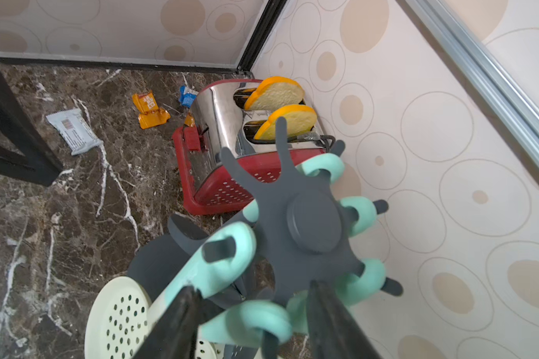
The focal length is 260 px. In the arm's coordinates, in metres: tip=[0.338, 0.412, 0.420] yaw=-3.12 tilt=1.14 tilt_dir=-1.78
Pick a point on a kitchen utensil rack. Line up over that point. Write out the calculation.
Kitchen utensil rack: at (311, 223)
Going straight down, the gripper lands at: (137, 334)
Error right in the image ≈ 0.024 m
Error up in the image ≈ 0.027 m
Image right, in the arm's axes = (cos(yaw), sin(yaw)) = (cos(-3.12), sin(-3.12)) = (-1.000, -0.022)
Image up, in the arm's axes = (-sin(yaw), cos(yaw)) = (0.022, -1.000)
Move = error right × image right + error up × image up = 0.024 × (-1.000, -0.022) + 0.027 × (0.022, -1.000) = (-0.023, -0.028) m
Goal = tip + move = (0.338, 0.412) + (-0.023, -0.028) = (0.315, 0.384) m
Length of the move = √((-0.023)² + (-0.028)²) = 0.036 m
Lined up already (within 0.02 m)? 0.036 ≥ 0.02, so no
